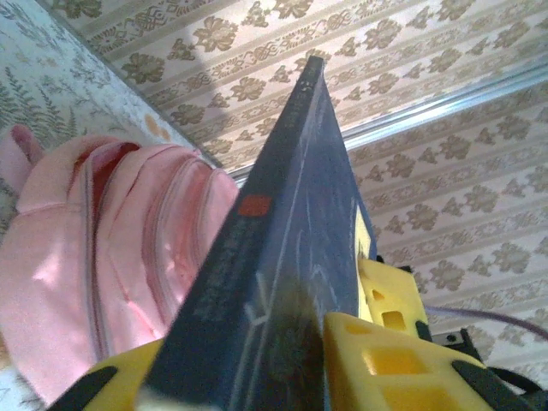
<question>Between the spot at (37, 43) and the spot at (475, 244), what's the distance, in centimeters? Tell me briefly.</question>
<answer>Approximately 83.5 cm.</answer>
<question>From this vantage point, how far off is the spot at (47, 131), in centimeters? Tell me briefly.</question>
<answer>Estimated at 34.4 cm.</answer>
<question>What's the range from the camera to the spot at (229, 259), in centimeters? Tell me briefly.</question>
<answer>6.1 cm, roughly.</answer>
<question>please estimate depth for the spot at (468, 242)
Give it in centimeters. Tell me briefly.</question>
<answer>I'd estimate 73.2 cm.</answer>
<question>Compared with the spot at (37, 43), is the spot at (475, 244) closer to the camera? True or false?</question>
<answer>false</answer>
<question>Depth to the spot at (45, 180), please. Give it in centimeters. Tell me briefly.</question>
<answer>26.8 cm, roughly.</answer>
